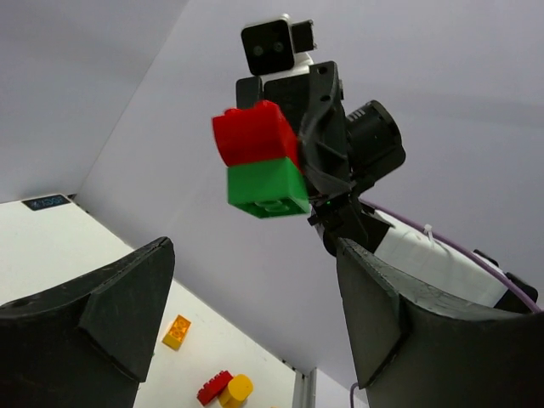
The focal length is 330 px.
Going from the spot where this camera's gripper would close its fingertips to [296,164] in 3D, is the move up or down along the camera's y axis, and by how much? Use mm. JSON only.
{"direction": "up", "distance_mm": 39}

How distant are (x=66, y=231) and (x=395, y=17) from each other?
800 millimetres

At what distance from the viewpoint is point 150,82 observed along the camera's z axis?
2.529 ft

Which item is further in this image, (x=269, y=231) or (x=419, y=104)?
(x=269, y=231)

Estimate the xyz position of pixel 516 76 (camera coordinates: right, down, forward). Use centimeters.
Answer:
(48.9, -25.4, 64.4)

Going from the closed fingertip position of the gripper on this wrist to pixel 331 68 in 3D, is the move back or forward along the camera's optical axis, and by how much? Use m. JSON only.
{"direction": "forward", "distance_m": 0.098}

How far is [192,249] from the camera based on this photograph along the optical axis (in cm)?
82.9

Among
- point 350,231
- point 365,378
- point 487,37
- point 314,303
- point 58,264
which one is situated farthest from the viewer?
point 314,303

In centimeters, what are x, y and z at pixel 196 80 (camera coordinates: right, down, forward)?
(-15.6, -28.8, 75.5)

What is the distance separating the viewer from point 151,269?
120 mm

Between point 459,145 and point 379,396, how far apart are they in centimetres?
71.4

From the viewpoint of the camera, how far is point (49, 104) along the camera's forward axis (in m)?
0.591

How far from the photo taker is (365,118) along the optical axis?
324 mm

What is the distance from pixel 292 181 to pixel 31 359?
12.2 centimetres

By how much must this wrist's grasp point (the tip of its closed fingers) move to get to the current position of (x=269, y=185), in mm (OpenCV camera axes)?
(7, -27, 7)

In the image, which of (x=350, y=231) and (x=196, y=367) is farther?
(x=196, y=367)

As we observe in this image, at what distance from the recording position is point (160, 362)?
1.850 feet

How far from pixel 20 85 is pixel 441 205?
2.625ft

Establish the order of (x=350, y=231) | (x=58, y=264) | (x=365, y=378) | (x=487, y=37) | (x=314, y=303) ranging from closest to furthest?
(x=365, y=378) < (x=350, y=231) < (x=58, y=264) < (x=487, y=37) < (x=314, y=303)

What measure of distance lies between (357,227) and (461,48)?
548 mm

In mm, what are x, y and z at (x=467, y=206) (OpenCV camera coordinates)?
(424, 0, 694)

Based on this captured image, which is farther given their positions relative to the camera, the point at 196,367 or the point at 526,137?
the point at 526,137

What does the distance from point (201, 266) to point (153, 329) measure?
72.8 centimetres

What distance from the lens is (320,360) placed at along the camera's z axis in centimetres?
83.1

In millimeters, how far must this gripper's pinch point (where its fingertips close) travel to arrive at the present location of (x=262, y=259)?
667

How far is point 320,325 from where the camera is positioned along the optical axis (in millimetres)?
814

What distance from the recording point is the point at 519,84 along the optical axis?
645 mm
